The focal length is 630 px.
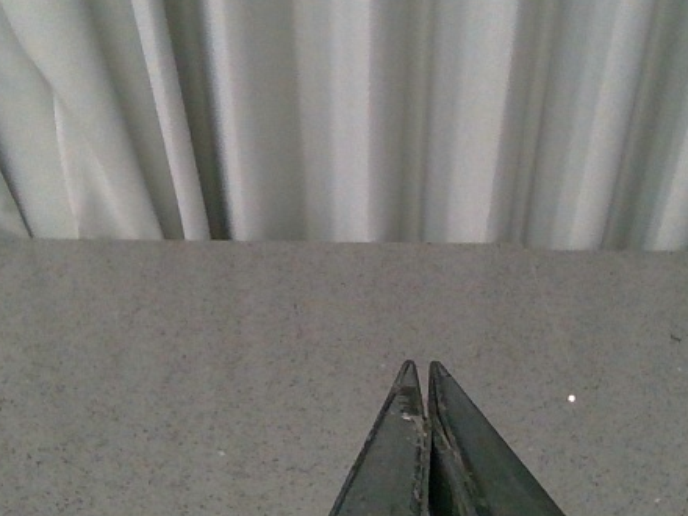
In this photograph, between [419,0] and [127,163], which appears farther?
[127,163]

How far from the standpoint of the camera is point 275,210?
0.711 metres

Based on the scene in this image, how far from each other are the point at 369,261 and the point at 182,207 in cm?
21.4

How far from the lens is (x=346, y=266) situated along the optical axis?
2.129 feet

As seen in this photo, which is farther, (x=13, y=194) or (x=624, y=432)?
(x=13, y=194)

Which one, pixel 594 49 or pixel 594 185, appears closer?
pixel 594 49

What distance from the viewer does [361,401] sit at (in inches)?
19.14

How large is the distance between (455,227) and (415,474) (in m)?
0.649

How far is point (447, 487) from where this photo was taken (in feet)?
0.256

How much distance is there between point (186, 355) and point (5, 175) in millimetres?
332

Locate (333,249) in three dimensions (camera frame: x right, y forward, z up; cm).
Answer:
(-1.1, 68.0, 1.0)

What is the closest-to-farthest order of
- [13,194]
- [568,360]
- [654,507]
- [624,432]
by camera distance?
[654,507] → [624,432] → [568,360] → [13,194]

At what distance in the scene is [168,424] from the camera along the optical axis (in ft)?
1.543

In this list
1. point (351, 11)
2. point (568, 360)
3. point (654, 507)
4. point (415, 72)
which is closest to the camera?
point (654, 507)

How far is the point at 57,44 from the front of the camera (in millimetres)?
562

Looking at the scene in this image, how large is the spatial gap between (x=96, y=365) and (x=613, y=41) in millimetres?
545

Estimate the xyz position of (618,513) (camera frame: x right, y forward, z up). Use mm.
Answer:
(175, 397, -163)

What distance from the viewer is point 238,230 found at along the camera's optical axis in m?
0.704

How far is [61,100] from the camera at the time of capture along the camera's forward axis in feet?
1.973

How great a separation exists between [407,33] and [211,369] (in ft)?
1.208

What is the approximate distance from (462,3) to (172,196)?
0.367 meters

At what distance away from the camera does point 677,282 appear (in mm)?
610

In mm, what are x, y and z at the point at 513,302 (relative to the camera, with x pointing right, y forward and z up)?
(161, 589, -42)
